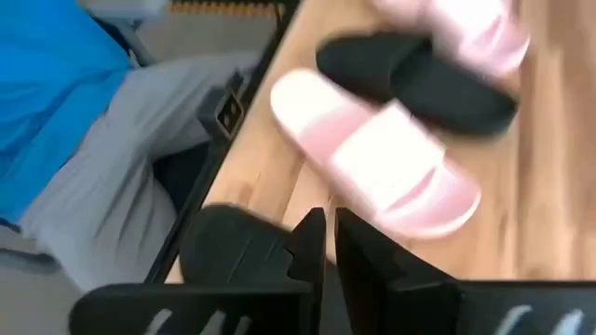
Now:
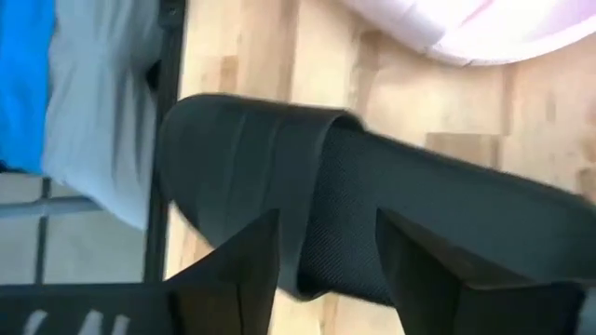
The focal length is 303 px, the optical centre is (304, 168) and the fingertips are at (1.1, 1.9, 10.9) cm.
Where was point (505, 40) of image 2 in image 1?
[411, 226]
